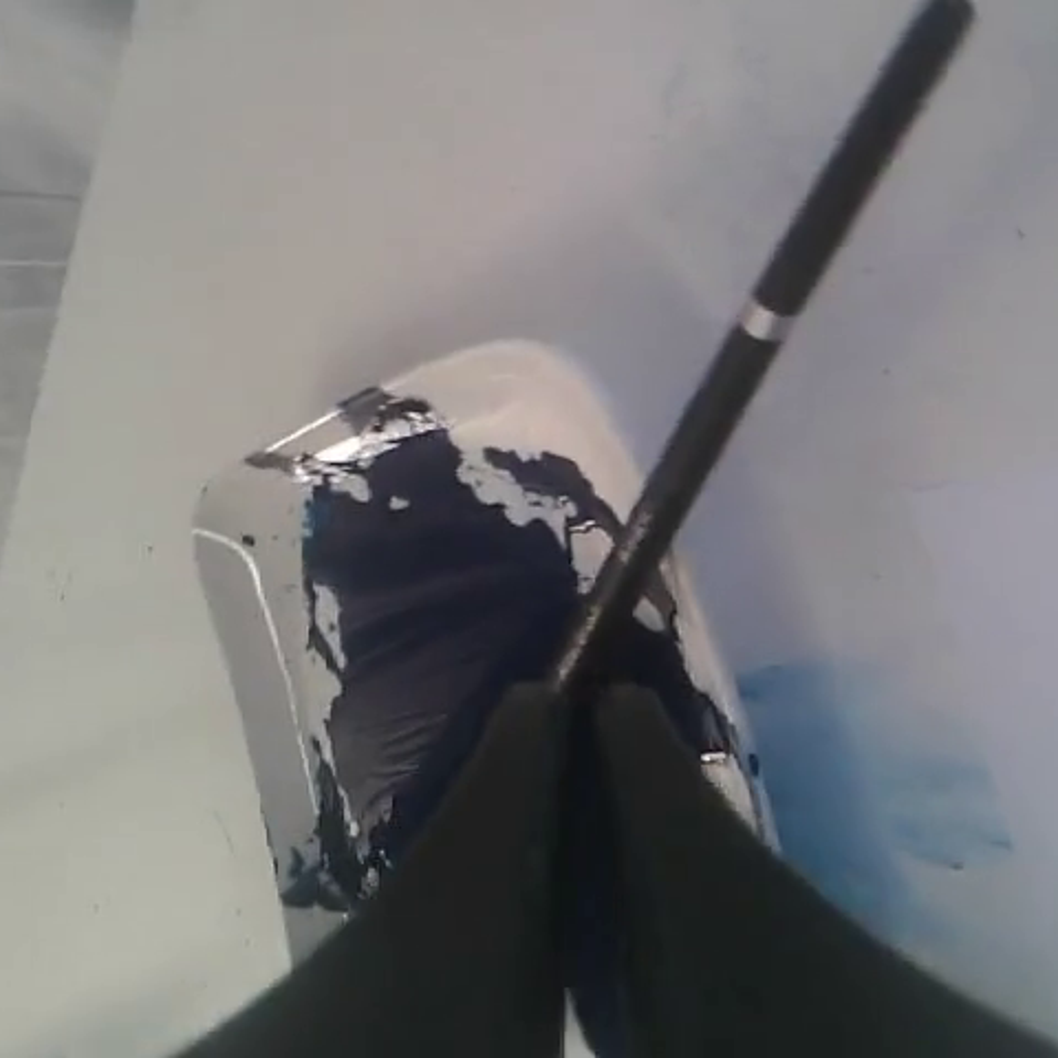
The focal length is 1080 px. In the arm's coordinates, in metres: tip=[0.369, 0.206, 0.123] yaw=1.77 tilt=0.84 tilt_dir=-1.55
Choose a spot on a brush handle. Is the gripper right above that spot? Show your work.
Brush handle: pixel (909, 65)
Where the gripper would land: (1031, 583)
Gap right in the picture ≈ -0.036 m
Gap up in the picture ≈ 0.091 m
Picture right, in the arm's axes = (cos(yaw), sin(yaw)) = (cos(1.77), sin(1.77)) = (-0.198, 0.980)
Picture up, in the arm's axes = (-sin(yaw), cos(yaw)) = (-0.980, -0.198)
Move = gap right * picture right + gap up * picture up = -0.036 * (-0.198, 0.980) + 0.091 * (-0.980, -0.198) = (-0.082, -0.053) m
New position = tip + move = (0.369, 0.206) + (-0.082, -0.053) = (0.287, 0.153) m
Distance to move = sqrt((-0.082)^2 + (-0.053)^2) = 0.098 m
Lined up (within 0.02 m)? 0.098 >= 0.02, so no
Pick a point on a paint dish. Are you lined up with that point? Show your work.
Paint dish: pixel (400, 556)
Where the gripper would land: (1031, 583)
Gap right in the picture ≈ -0.185 m
Gap up in the picture ≈ -0.038 m, ignoring height (the point only appears above the landing spot because of the viewpoint)
Picture right, in the arm's axes = (cos(yaw), sin(yaw)) = (cos(1.77), sin(1.77)) = (-0.198, 0.980)
Picture up, in the arm's axes = (-sin(yaw), cos(yaw)) = (-0.980, -0.198)
Move = gap right * picture right + gap up * picture up = -0.185 * (-0.198, 0.980) + (-0.038) * (-0.980, -0.198) = (0.074, -0.174) m
New position = tip + move = (0.369, 0.206) + (0.074, -0.174) = (0.443, 0.032) m
Distance to move = sqrt(0.074^2 + (-0.174)^2) = 0.189 m
Lined up (within 0.02 m)? 0.189 >= 0.02, so no
